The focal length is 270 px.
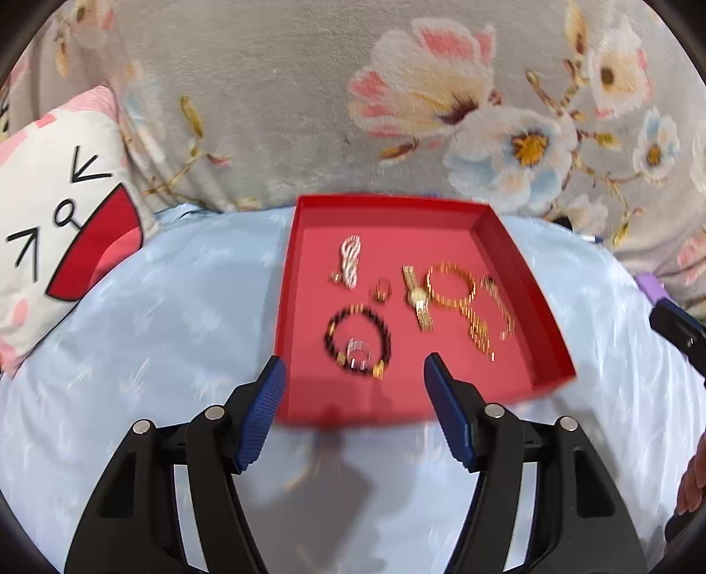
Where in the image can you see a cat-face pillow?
[66,212]

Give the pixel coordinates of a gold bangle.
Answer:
(450, 287)

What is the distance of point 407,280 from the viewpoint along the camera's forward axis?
0.910 feet

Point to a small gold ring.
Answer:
[382,292]

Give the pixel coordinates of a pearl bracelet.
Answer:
(351, 261)

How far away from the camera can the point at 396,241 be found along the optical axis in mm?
318

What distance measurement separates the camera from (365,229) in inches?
12.97

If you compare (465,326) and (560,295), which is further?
(560,295)

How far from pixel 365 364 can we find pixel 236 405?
0.493 ft

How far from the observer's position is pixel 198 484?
43 mm

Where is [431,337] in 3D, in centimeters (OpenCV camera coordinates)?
(7.1, 4.7, 23.8)

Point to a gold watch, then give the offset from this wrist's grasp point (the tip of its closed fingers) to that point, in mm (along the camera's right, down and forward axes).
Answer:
(417, 300), offset (63, -21, 127)

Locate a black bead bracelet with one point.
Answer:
[358, 340]

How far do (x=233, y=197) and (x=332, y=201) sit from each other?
189 millimetres

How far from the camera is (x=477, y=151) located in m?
0.318

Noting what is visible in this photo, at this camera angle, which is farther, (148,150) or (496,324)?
(148,150)

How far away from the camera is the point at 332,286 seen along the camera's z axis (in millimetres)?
270

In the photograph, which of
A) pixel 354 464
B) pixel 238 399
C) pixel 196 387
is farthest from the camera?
pixel 196 387

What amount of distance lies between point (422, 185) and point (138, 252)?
1.381ft

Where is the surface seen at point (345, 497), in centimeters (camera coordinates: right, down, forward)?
(-0.5, 14.2, 14.2)

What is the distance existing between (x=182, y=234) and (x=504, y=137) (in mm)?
464

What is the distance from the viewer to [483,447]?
60mm

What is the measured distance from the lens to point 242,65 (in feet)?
0.730
